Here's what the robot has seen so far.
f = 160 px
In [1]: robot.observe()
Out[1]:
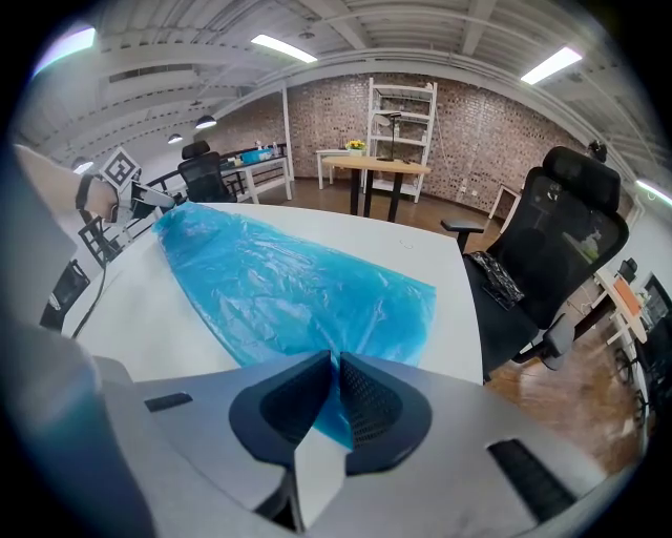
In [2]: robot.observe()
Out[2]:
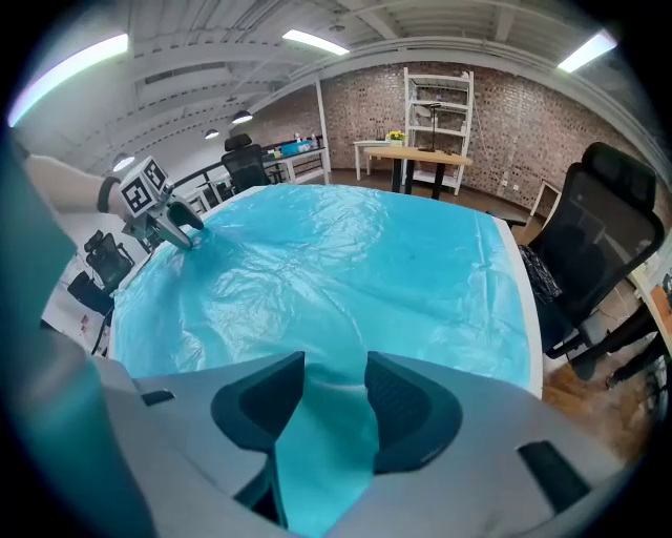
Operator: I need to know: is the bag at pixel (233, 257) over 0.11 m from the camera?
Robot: Yep
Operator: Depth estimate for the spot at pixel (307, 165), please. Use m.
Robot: 3.60
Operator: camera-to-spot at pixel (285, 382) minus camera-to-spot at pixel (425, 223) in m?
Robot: -0.14
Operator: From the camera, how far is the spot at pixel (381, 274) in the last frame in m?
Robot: 0.15
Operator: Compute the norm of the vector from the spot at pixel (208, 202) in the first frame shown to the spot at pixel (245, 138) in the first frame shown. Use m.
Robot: 3.85
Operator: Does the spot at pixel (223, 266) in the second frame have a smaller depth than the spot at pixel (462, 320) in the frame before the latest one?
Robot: Nope
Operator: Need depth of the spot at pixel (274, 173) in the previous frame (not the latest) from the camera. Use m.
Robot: 3.57
